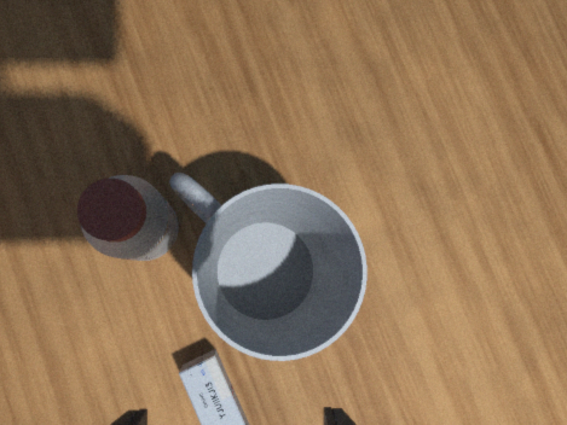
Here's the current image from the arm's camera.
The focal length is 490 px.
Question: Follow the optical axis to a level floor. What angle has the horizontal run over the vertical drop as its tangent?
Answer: 9°

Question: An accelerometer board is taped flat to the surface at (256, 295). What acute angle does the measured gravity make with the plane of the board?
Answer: 90°

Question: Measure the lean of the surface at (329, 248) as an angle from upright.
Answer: 5°

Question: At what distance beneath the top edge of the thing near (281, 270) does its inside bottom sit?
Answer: 9.6 cm

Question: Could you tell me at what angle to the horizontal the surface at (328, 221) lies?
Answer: 87°

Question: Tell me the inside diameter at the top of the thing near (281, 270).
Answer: 7.9 cm

